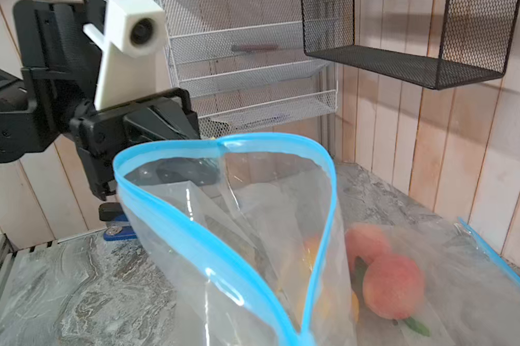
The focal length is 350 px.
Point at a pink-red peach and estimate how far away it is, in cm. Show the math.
Location: (392, 280)
Endpoints: (362, 286), (424, 286)
Span in the image = 424 - 362 = 62 px
True span: about 7.4 cm
Depth = focal length * true span / span in the image = 350 * 7.4 / 62 = 41.8 cm
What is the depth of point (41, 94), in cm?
27.4
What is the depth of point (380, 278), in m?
0.436
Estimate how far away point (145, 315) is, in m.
0.489
